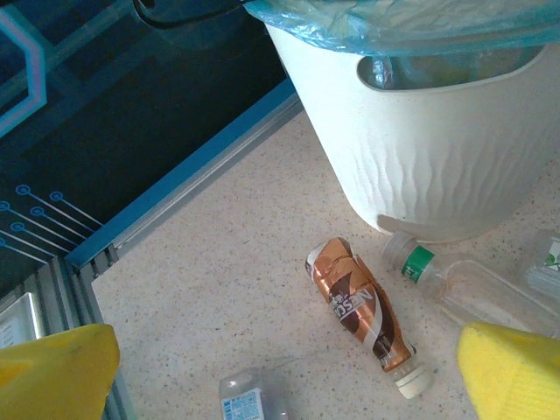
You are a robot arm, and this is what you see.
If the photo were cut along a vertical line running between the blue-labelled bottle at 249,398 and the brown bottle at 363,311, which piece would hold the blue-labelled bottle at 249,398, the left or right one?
Left
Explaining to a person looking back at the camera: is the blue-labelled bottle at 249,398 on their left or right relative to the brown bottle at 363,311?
Right
